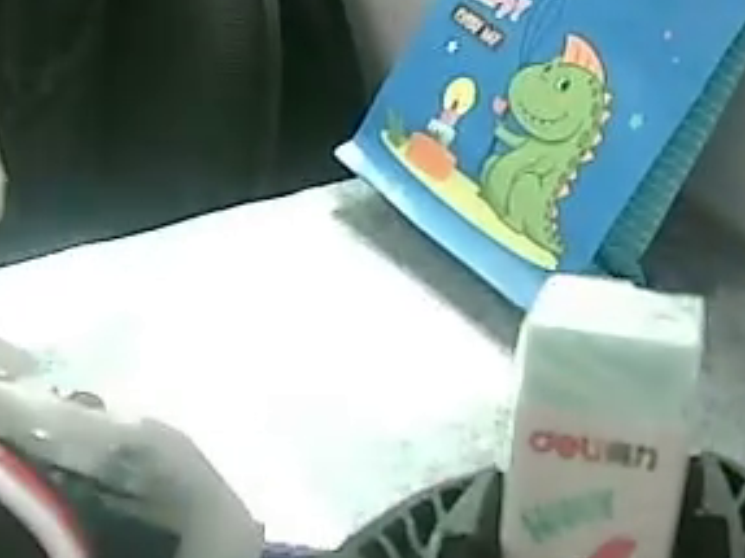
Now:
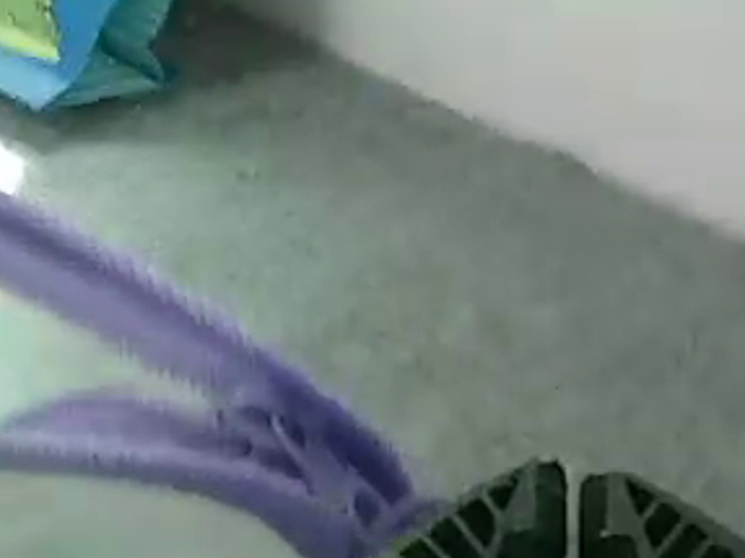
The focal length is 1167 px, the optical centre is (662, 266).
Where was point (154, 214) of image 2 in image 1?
hidden
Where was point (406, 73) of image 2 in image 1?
out of view
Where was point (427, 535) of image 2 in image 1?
on the gripper
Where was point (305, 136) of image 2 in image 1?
out of view
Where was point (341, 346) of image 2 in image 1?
out of view
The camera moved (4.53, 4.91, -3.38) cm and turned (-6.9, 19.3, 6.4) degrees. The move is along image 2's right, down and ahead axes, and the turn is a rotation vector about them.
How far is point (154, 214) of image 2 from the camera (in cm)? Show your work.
In image 1: hidden, so can't triangulate
Estimated depth ≈ 51.2 cm
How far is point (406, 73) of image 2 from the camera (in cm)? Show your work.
In image 1: out of view, so can't triangulate
Estimated depth ≈ 64.3 cm
